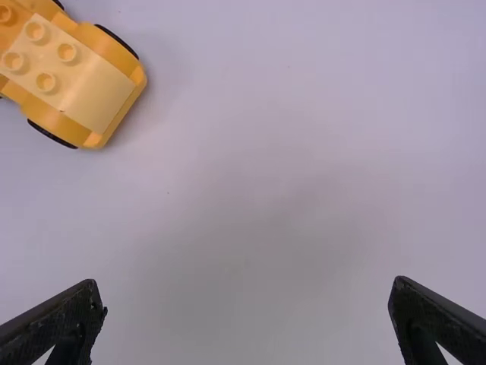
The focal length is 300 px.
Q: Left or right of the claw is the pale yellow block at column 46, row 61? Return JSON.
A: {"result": "left"}
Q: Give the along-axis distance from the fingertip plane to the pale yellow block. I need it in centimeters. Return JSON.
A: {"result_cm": 7.2}
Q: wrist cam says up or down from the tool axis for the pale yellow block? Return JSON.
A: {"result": "up"}
